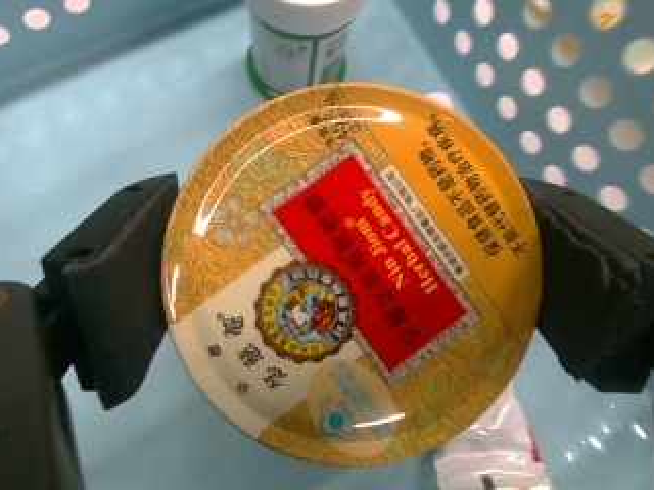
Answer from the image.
Input: How far off is the white bottle at (303, 43) from whoever took this picture?
[a] 0.14 m
[b] 0.03 m
[c] 0.07 m
[d] 0.29 m
Output: a
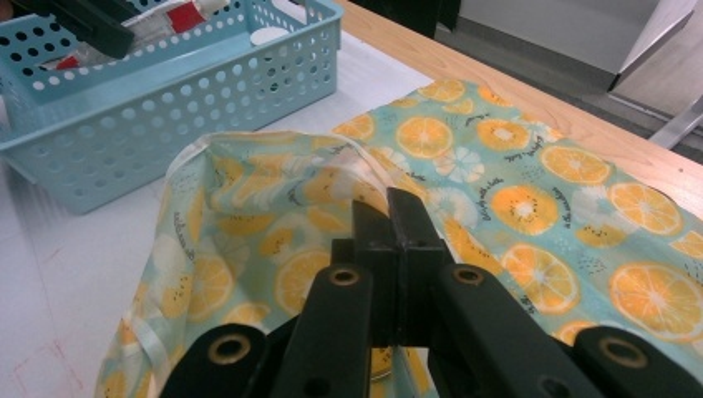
Input: How far off is the orange-print bag at (514, 191) from whoever took this picture?
[a] 0.55 m
[b] 2.03 m
[c] 1.05 m
[d] 0.28 m
Output: d
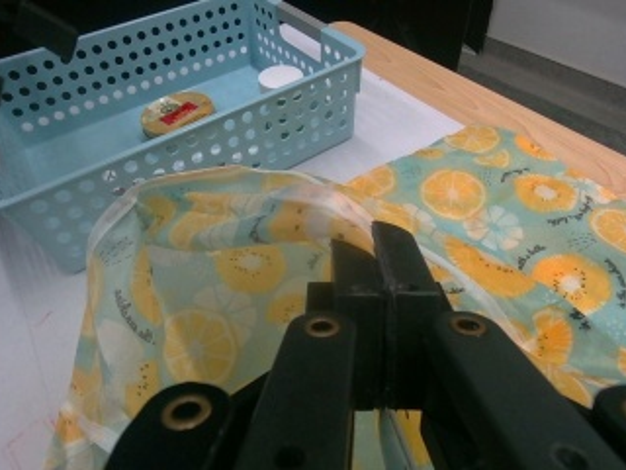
Input: How far off is point (597, 57) from whoever took this picture?
[a] 1.38 m
[b] 2.72 m
Output: a
